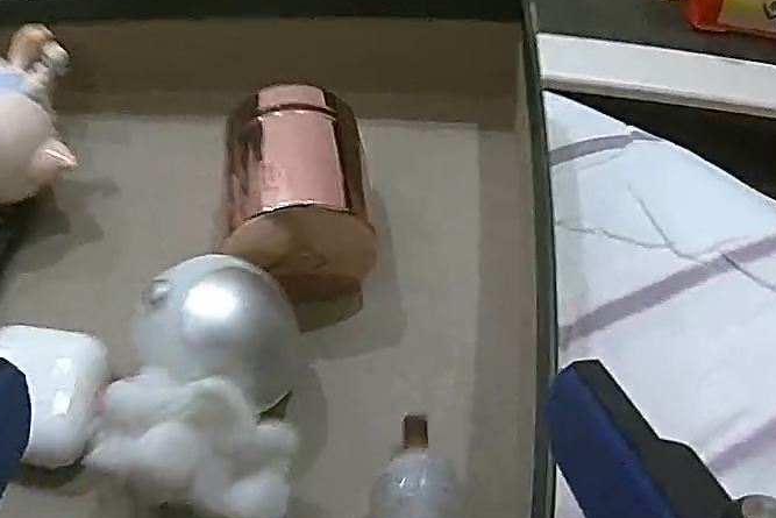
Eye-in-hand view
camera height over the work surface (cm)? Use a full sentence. The camera is 19.2 cm above the work surface.
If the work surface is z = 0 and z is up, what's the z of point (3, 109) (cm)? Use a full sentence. Measured up from the work surface, point (3, 109) is at 5.7 cm.
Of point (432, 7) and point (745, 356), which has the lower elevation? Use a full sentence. The one that's lower is point (745, 356).
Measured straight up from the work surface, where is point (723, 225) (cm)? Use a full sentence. Relative to the work surface, the height of point (723, 225) is 0.0 cm.
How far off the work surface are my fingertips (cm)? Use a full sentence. The tool tip's height over the work surface is 7.6 cm.
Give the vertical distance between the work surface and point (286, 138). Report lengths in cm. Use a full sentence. Measured up from the work surface, point (286, 138) is at 5.0 cm.
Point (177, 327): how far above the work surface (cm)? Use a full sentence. Measured up from the work surface, point (177, 327) is at 5.2 cm.
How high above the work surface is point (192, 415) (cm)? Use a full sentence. Relative to the work surface, the height of point (192, 415) is 5.4 cm.
